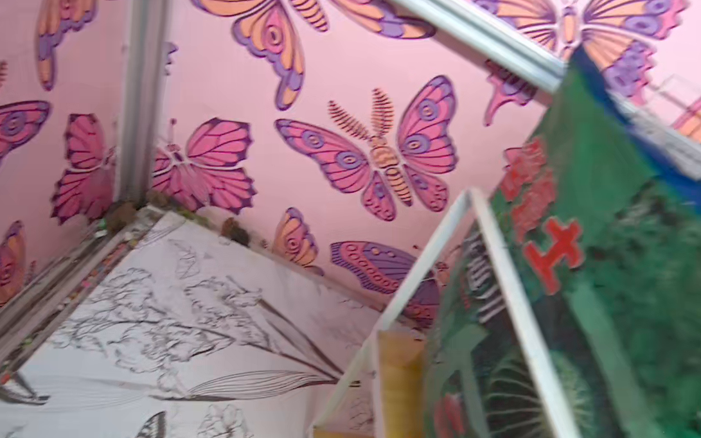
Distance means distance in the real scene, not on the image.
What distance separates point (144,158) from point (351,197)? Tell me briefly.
0.295 meters

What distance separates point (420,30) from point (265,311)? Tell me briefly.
0.381 meters

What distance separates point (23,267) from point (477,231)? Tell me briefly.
0.530 meters

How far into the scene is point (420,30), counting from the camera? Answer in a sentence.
I'd say 0.489 meters.

